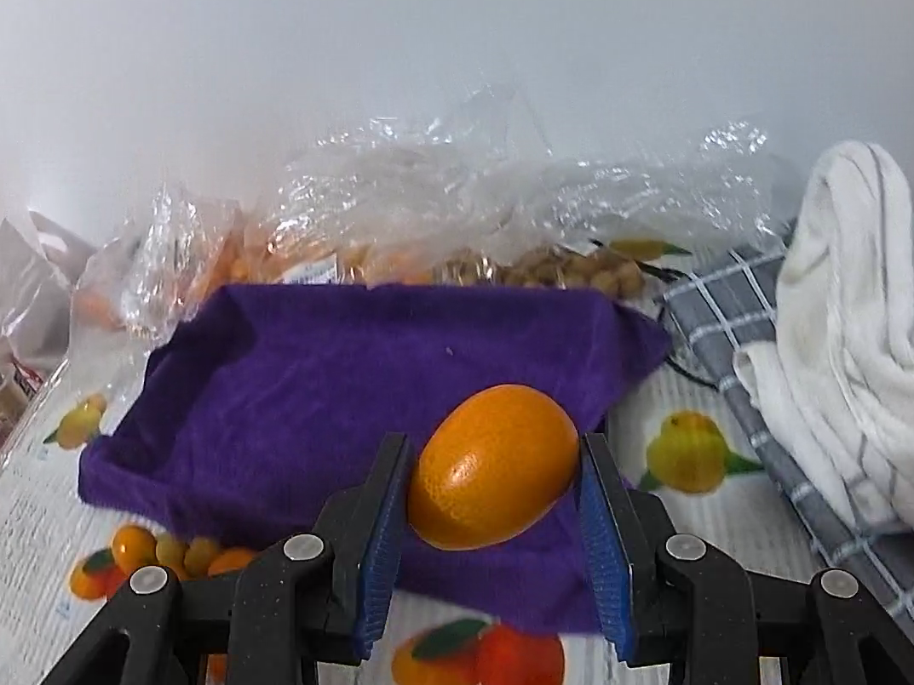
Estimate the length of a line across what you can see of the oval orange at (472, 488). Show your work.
Real span ≈ 4.1 cm
Opposite edges: (422, 539), (557, 404)
Span in the image = sqrt((557 - 422)^2 + (539 - 404)^2) = 191 px
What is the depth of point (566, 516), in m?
0.264
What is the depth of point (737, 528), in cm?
25.2
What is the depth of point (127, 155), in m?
0.493
